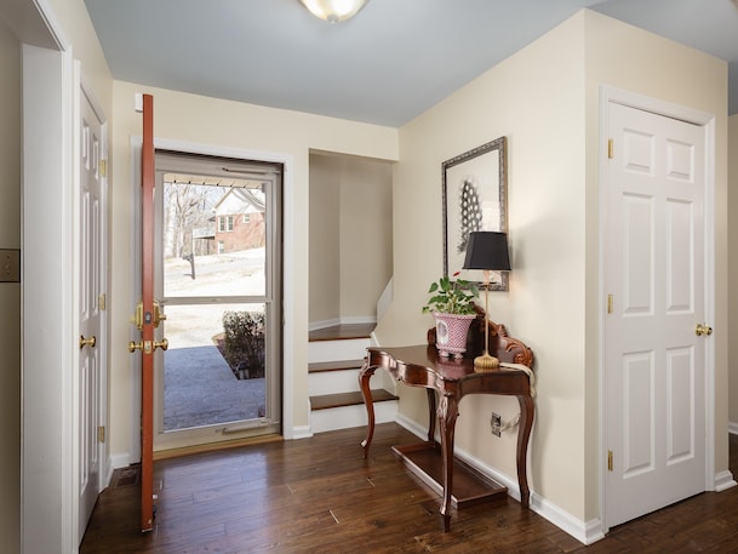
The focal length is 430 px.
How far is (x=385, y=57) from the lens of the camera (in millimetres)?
2471

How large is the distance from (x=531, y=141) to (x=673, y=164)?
78 centimetres

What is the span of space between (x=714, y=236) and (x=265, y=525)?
115 inches

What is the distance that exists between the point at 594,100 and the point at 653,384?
1.49 metres

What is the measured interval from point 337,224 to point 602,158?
3.33 m

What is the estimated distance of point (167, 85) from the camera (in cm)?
287

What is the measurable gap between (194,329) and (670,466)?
3104mm

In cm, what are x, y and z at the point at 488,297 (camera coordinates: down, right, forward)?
(13, 74, 263)

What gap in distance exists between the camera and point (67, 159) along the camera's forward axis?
1664mm

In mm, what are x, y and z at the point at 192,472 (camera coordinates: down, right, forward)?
(1233, -1117, 2710)

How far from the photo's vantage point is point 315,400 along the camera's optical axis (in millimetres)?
3492

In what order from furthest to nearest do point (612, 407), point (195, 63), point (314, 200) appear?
point (314, 200)
point (195, 63)
point (612, 407)

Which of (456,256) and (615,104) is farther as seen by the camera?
(456,256)

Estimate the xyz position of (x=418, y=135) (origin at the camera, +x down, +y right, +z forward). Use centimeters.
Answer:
(-113, 40, 339)

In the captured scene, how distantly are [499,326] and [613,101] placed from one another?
1.30m

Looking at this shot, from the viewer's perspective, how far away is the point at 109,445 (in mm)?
2734

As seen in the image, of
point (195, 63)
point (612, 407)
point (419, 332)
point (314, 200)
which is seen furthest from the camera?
point (314, 200)

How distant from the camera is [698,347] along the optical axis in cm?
240

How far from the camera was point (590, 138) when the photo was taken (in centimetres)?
202

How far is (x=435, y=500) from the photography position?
7.65 feet

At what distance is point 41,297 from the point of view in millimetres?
1626

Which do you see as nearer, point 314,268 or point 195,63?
point 195,63

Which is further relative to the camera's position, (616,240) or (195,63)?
(195,63)
